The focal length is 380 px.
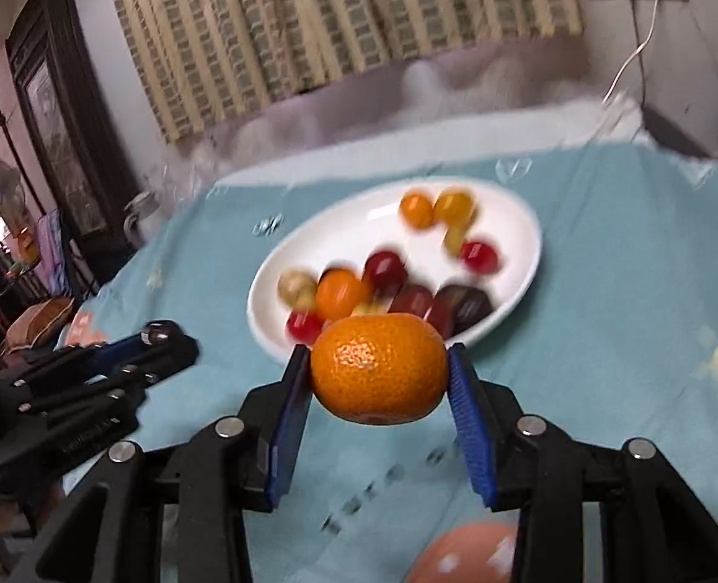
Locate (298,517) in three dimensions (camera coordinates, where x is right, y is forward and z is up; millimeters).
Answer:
(-38, 198, -136)

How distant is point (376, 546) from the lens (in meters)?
0.17

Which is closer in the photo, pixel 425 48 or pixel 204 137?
pixel 425 48

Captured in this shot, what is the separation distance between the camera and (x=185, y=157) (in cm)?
138.4

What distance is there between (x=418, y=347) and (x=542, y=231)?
260 mm

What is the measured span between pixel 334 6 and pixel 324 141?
1.595 ft

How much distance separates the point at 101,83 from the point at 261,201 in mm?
1434

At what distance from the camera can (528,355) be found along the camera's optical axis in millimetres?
229

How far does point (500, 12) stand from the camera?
0.66m

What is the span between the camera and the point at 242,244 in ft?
1.66

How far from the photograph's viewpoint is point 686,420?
0.13 m

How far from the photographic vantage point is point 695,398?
0.14 meters

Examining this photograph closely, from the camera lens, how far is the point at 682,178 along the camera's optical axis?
0.28m

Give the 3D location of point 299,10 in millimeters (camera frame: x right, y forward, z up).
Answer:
(-172, 796, 731)

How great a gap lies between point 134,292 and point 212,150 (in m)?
1.03

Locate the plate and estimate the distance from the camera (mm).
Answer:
(518, 219), 305 mm

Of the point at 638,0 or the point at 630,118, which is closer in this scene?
the point at 630,118

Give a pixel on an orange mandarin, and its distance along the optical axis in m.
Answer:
[379, 377], 0.104 m
